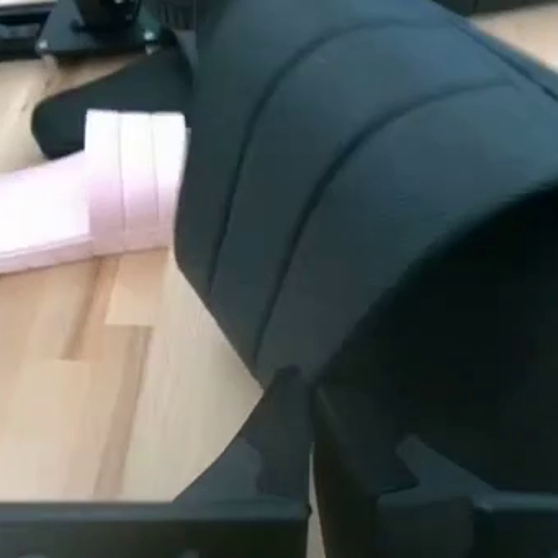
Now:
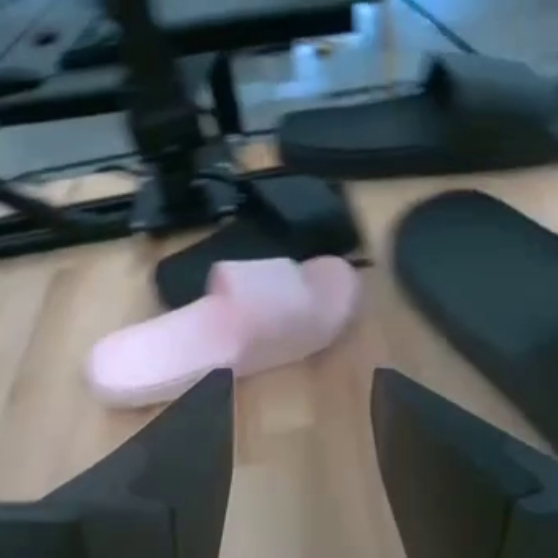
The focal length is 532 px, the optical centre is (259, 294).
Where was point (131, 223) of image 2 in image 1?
[39, 42]
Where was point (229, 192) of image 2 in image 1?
[153, 16]
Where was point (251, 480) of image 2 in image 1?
[73, 379]
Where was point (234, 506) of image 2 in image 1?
[47, 406]
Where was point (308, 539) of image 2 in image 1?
[110, 457]
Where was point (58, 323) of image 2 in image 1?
out of view
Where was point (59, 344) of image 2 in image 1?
out of view
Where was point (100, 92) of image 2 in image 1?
out of view
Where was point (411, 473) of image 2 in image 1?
on the gripper
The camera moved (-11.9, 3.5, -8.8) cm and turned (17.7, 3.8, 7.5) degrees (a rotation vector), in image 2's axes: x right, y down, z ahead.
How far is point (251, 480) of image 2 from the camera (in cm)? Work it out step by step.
Same point in image 1: (73, 379)
Lens distortion: small
Corrected for the turn = (73, 379) rotated by (-17.7, -3.8, -7.5) degrees = (34, 598)
Shift in x = 34 - 251 = -217 px
Pixels from centre = 34 - 259 = -225 px
Depth = (focal length × move right - pixels from centre × move ahead) / shift = (532 × (-11.9) - (-225) × (-8.8)) / (-217) = (-6330.8 - 1980) / (-217) = -8310.8 / (-217) = 38.3 cm
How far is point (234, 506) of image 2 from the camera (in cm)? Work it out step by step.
Same point in image 1: (47, 406)
Lens distortion: small
Corrected for the turn = (47, 406) rotated by (-17.7, -3.8, -7.5) degrees = (3, 639)
Shift in x = 3 - 234 = -231 px
Pixels from centre = 3 - 259 = -256 px
Depth = (focal length × move right - pixels from centre × move ahead) / shift = (532 × (-11.9) - (-256) × (-8.8)) / (-231) = (-6330.8 - 2252.8) / (-231) = -8583.6 / (-231) = 37.2 cm
